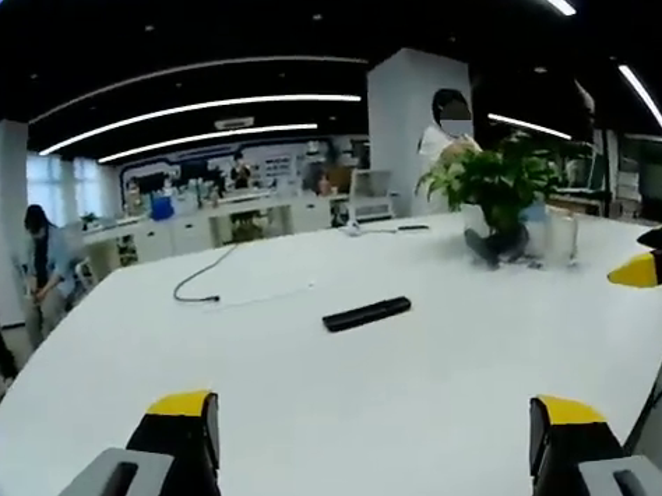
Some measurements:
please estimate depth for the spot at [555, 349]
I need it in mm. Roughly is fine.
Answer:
I'd say 290 mm.
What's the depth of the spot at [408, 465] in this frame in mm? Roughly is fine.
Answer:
194 mm.
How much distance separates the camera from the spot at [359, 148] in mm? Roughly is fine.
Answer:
The camera is 4119 mm from the spot at [359, 148].
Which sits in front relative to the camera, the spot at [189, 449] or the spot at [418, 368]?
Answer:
The spot at [189, 449], it seems.
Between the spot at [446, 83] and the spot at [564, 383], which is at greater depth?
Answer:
I'd go with the spot at [446, 83].
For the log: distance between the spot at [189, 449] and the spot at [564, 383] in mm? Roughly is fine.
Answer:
roughly 355 mm
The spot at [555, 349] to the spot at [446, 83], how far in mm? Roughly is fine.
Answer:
It's about 3406 mm.
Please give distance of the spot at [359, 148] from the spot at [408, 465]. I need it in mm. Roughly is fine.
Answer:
The distance is about 4261 mm.
